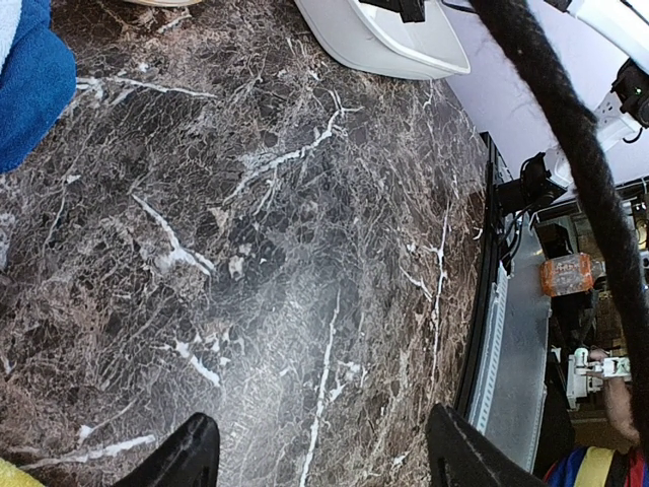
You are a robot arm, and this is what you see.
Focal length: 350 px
1. How far is the royal blue towel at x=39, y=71 displaced sideways from the gripper fingers (centimeters)?
Estimate: 15.2 centimeters left.
2. How much further along its pointing direction must the tool tip go to reach the level of the royal blue towel (centimeters)?
Around 9.2 centimeters forward.
